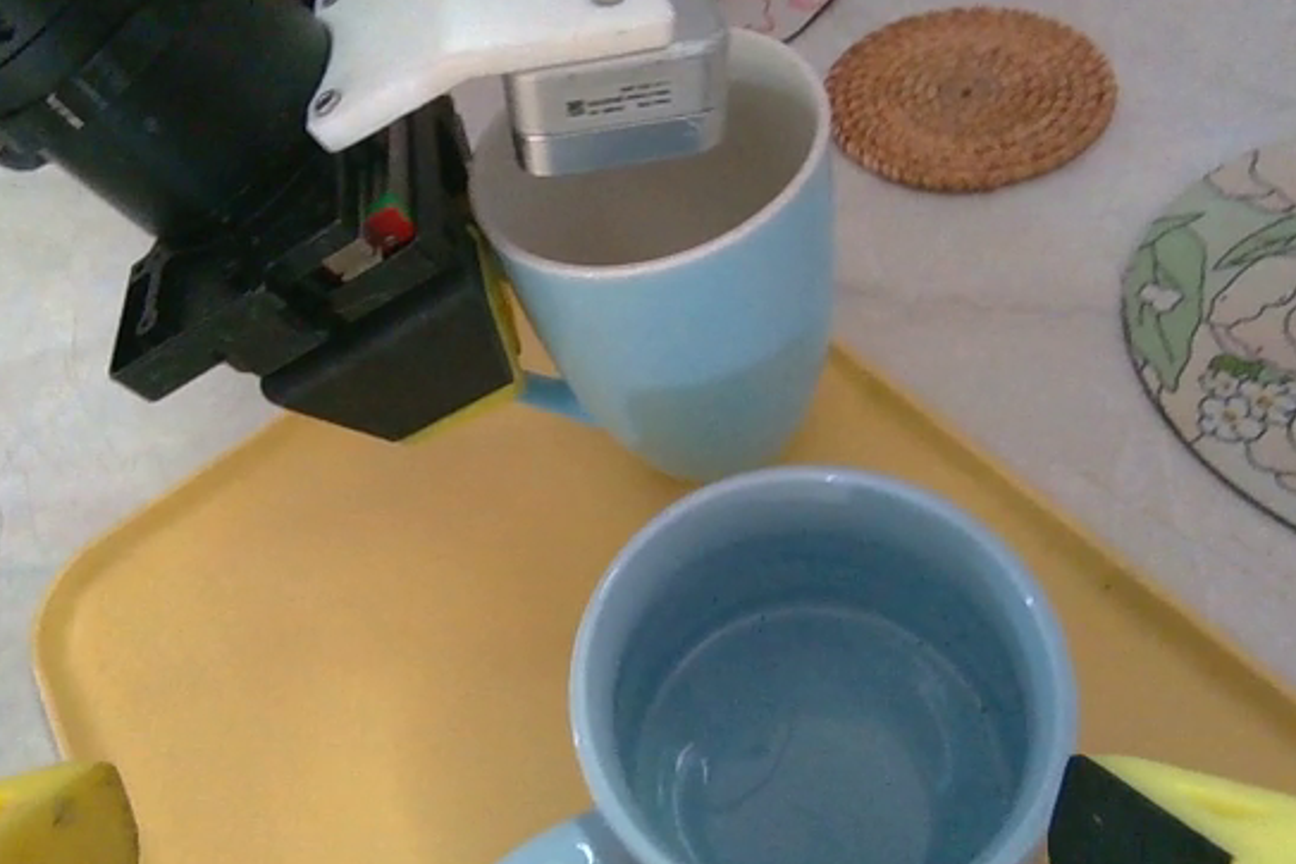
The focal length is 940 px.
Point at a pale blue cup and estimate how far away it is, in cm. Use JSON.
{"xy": [824, 695], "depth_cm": 24.9}
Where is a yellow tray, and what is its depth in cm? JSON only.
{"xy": [311, 655], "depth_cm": 29.5}
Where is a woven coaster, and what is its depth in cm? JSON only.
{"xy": [979, 99], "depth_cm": 36.2}
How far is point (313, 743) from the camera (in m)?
0.279
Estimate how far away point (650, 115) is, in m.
0.173
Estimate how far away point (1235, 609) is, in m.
0.245
